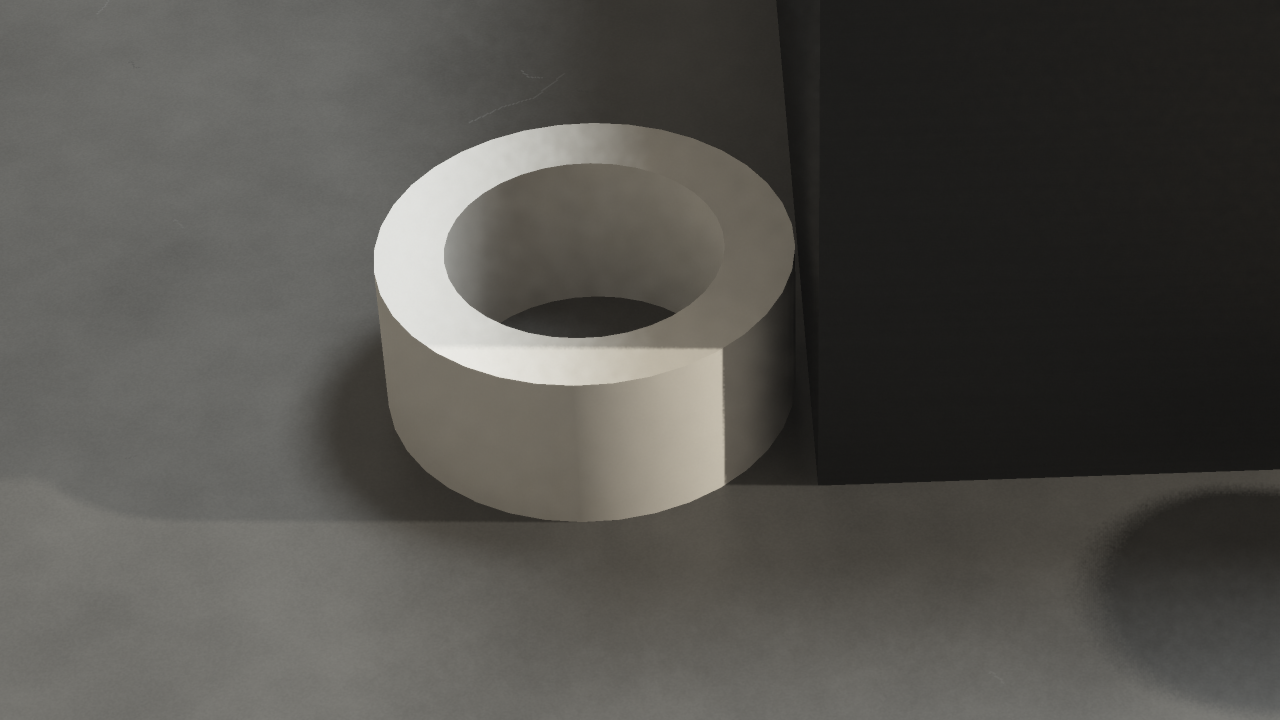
Report the point-to-point distance between the spot at pixel x=591, y=654 and the spot at pixel x=1197, y=706. (Unit: millimetres) Digits only.
=> 153
Is the spot at pixel x=591, y=654 less than 500 mm away from where the picture was taken?
=> No
What depth does the camera see the spot at pixel x=737, y=108 at in millimetres? Digits only.
=> 997
Which one is closer up, the spot at pixel x=735, y=91 or the spot at pixel x=1197, y=706?
=> spot at pixel x=1197, y=706
Distance of the spot at pixel x=252, y=90 relative to the spot at pixel x=1174, y=274 in millimetres? Digits only.
=> 329
